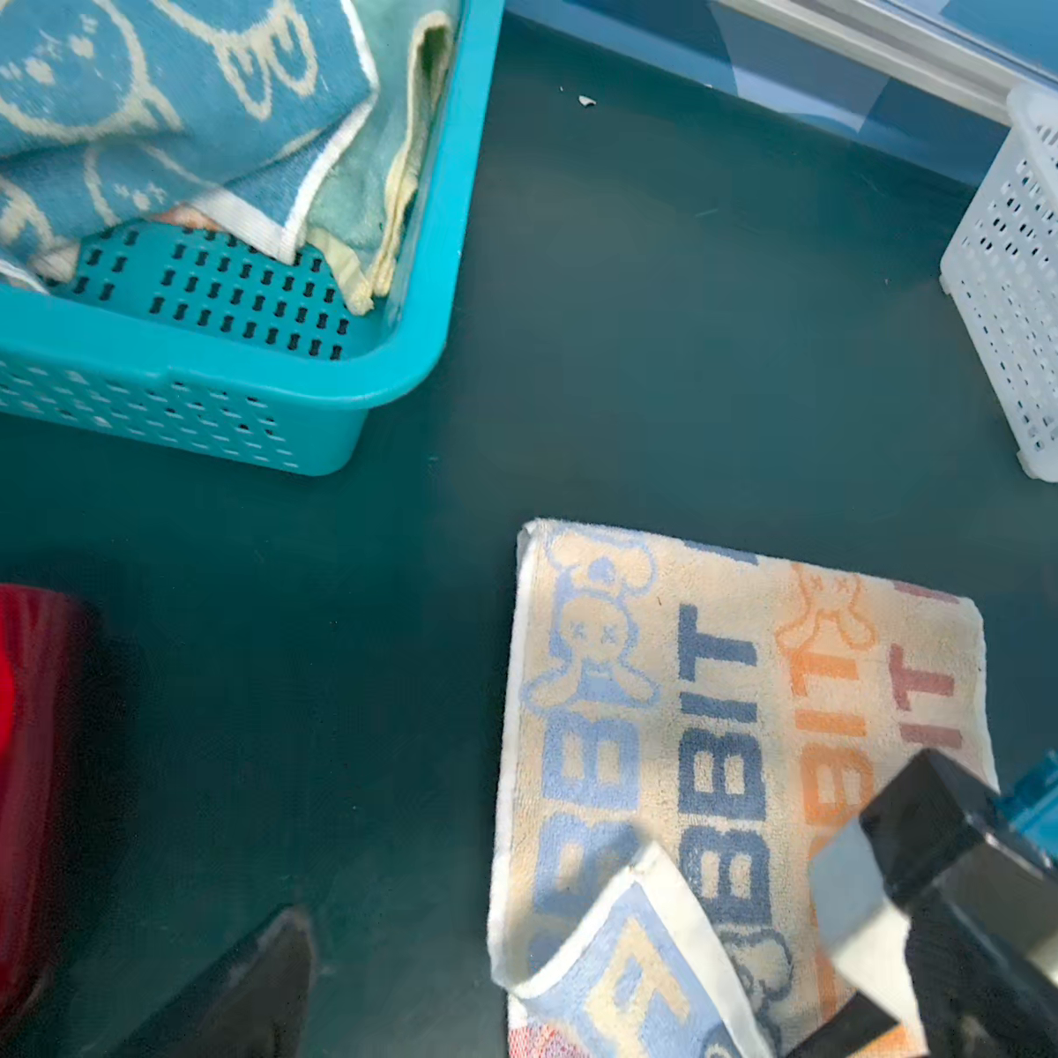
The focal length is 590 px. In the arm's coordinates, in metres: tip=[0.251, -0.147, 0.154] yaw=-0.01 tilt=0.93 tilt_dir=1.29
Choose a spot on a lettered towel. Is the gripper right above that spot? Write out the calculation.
Lettered towel: pixel (696, 697)
Where the gripper would land: (470, 888)
Gap right in the image ~ 0.096 m
Gap up in the image ~ 0.071 m
Image right, in the arm's axes = (cos(yaw), sin(yaw)) = (cos(-0.01), sin(-0.01)) = (1.000, -0.010)
Image up, in the arm's axes = (-sin(yaw), cos(yaw)) = (0.010, 1.000)
Move = gap right * image right + gap up * image up = 0.096 * (1.000, -0.010) + 0.071 * (0.010, 1.000) = (0.097, 0.070) m
Target = tip + move = (0.251, -0.147) + (0.097, 0.070) = (0.348, -0.077) m
Distance to move = sqrt(0.097**2 + 0.070**2) = 0.120 m
Lined up (within 0.02 m)? 0.120 >= 0.02, so no
